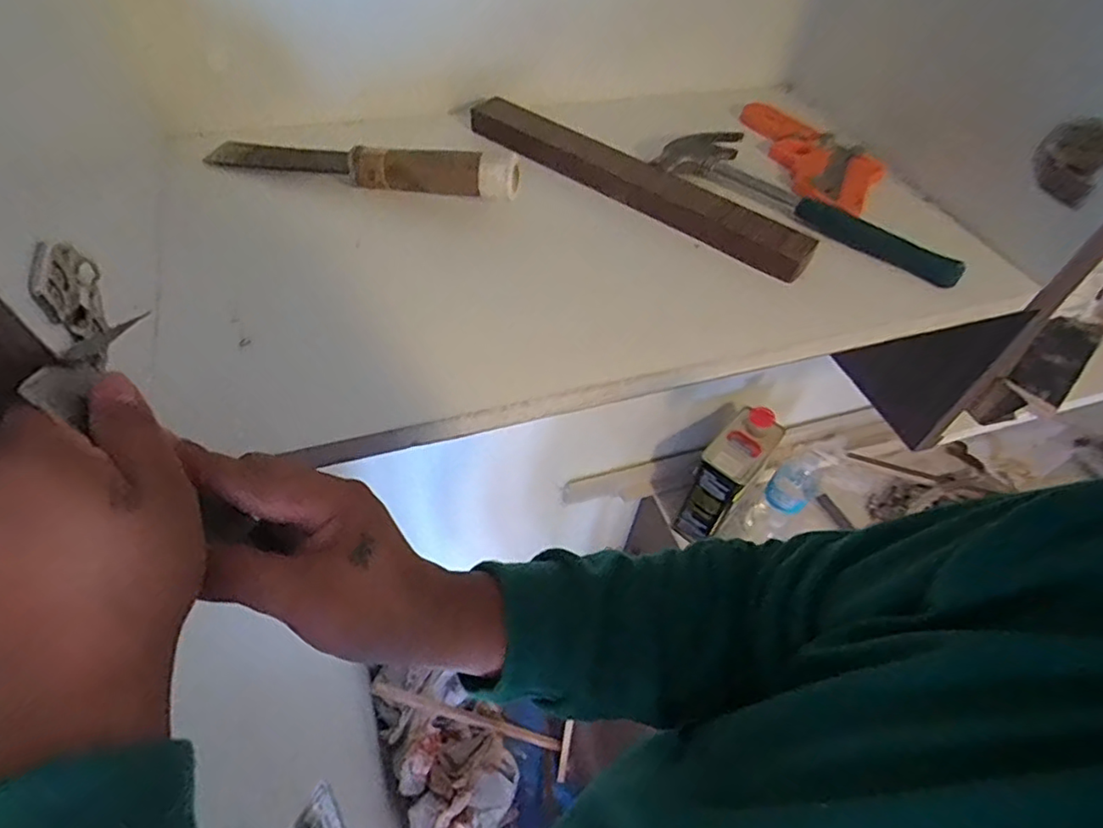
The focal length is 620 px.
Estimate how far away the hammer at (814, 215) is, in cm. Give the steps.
Edges: (668, 142), (966, 270)
Actual size parallel to the image plane ~ 26.4 cm
Apparent size = sqrt((966 - 668)**2 + (270 - 142)**2) = 324 px
Depth = focal length * actual size / apparent size = 620 * 26.4 / 324 = 50.5 cm
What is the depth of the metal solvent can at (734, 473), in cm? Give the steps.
Edges: (770, 409), (677, 532)
Actual size parallel to the image plane ~ 28.8 cm
Apparent size = sqrt((770 - 677)**2 + (532 - 409)**2) = 154 px
Depth = focal length * actual size / apparent size = 620 * 28.8 / 154 = 115.9 cm
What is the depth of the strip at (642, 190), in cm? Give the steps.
Edges: (469, 111), (809, 264)
Actual size parallel to the image plane ~ 29.9 cm
Apparent size = sqrt((809 - 469)**2 + (264 - 111)**2) = 373 px
Depth = focal length * actual size / apparent size = 620 * 29.9 / 373 = 49.7 cm
